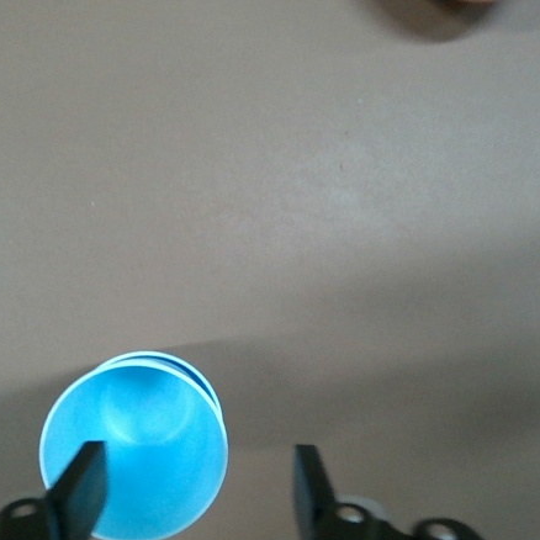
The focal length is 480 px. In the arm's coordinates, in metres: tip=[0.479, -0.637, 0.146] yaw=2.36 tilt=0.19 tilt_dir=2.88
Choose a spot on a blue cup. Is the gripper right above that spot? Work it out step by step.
Blue cup: at (147, 403)
Where the gripper would land: (177, 403)
Offset right in the image: about -0.018 m
Offset up in the image: about 0.000 m
Image right, in the arm's axes = (cos(yaw), sin(yaw)) = (cos(2.36), sin(2.36)) = (-0.710, 0.704)
Image up, in the arm's axes = (-sin(yaw), cos(yaw)) = (-0.704, -0.710)
Move = offset right * image right + offset up * image up = -0.018 * (-0.710, 0.704) + 0.000 * (-0.704, -0.710) = (0.013, -0.013) m
Target = tip + move = (0.479, -0.637) + (0.013, -0.013) = (0.492, -0.650) m
Length of the move = sqrt(0.013^2 + (-0.013)^2) = 0.018 m
Lined up (within 0.02 m)? 0.018 < 0.02, so yes
